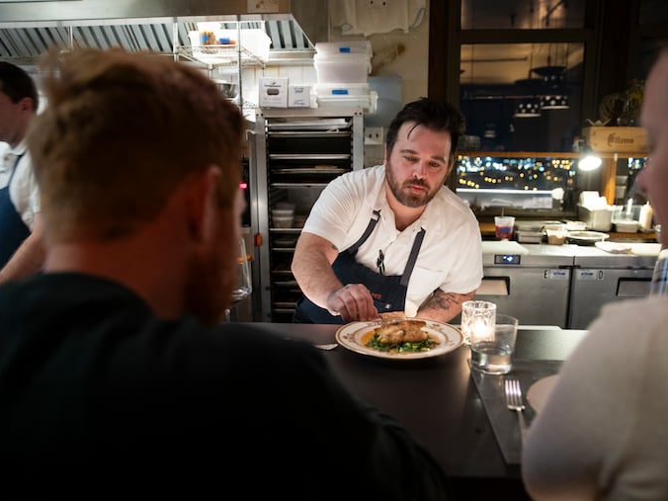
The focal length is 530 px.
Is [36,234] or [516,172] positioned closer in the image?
[36,234]

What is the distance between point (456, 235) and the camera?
2.51m

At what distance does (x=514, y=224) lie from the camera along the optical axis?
14.2 feet

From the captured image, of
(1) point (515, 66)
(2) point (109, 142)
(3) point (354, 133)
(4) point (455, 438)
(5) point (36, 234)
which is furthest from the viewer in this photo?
(1) point (515, 66)

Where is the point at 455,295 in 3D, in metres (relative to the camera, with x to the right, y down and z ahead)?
(0.55, 0.21, 2.41)

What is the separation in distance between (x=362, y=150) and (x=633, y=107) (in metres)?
2.12

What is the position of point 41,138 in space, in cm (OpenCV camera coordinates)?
(-39, -15, 70)

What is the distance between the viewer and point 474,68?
178 inches

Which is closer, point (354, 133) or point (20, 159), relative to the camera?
point (20, 159)

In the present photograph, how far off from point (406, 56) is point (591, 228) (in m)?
2.06

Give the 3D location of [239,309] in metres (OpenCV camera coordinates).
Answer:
(-0.72, 0.45, 4.02)

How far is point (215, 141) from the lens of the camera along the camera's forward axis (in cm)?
76

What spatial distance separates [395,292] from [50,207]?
1918 mm

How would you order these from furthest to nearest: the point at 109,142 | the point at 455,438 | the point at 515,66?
the point at 515,66, the point at 455,438, the point at 109,142

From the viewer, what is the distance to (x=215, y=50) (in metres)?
3.63

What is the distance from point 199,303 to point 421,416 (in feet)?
2.11

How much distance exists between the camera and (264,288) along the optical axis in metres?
4.04

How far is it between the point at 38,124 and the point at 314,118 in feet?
10.9

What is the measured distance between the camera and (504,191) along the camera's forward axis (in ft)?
15.4

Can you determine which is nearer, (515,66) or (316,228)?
(316,228)

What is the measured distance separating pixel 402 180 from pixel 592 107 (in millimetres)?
2883

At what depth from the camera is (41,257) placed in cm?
230

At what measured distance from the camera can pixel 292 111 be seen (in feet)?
12.6
